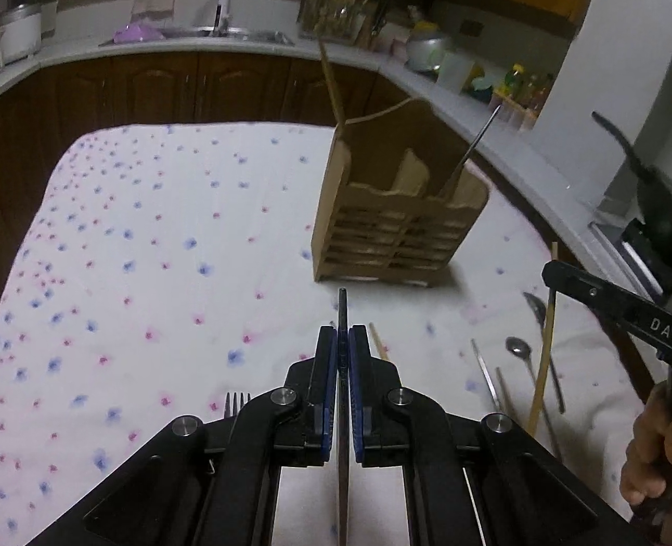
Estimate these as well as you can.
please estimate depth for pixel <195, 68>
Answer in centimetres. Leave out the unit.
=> 92.1
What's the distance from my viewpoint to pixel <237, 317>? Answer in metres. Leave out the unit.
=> 0.274
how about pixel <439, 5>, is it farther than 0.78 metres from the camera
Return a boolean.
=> True
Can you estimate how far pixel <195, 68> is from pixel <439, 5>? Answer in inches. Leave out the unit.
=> 59.3
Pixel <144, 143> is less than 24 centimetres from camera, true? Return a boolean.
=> False
